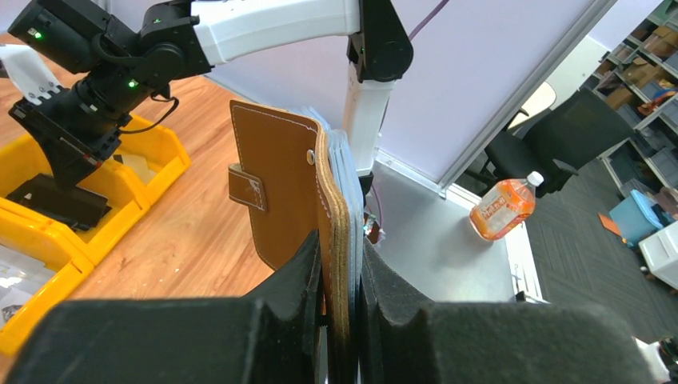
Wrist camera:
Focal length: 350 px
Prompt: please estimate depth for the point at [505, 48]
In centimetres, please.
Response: 73.1 centimetres

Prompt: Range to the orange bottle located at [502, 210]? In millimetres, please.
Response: 829 millimetres

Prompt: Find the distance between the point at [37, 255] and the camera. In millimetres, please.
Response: 437 millimetres

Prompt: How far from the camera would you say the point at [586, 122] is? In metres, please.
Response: 2.294 metres

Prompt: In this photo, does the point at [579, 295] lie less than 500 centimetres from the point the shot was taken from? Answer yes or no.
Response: yes

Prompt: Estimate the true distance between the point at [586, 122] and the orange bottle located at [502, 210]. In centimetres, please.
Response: 199.2 centimetres

